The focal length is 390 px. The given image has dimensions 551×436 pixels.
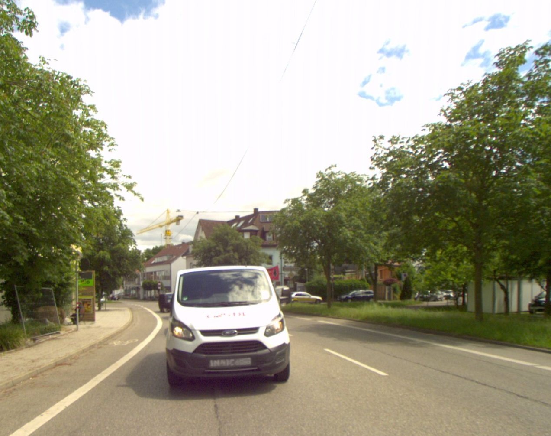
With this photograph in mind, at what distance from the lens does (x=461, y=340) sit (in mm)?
12640

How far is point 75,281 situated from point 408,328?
14678 millimetres

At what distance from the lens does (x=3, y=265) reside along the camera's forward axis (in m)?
11.8

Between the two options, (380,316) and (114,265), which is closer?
(380,316)

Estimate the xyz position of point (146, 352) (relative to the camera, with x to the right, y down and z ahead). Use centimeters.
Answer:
(-370, 375, 1035)

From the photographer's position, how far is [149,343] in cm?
1222

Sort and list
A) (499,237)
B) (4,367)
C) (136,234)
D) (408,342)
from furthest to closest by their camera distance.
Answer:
(136,234)
(499,237)
(408,342)
(4,367)

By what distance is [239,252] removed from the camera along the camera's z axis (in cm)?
4375

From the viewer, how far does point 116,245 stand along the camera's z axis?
113 ft

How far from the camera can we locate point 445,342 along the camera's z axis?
12370 mm

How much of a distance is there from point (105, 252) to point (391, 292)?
1355 inches

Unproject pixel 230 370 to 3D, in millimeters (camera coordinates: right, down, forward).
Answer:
(-588, 1967, 4850)

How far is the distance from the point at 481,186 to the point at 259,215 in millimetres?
43842

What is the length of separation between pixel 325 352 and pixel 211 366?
17.2 ft

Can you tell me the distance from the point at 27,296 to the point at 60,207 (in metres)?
3.64

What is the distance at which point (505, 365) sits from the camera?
882cm

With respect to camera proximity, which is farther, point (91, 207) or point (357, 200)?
point (357, 200)

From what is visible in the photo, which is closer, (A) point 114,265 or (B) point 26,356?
(B) point 26,356

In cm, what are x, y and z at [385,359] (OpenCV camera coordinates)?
(241, 319, 895)

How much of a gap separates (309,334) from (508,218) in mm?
7161

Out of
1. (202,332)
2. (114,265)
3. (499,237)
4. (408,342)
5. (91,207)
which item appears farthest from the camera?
(114,265)

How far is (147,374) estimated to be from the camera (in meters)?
7.39

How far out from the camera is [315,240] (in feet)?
82.9
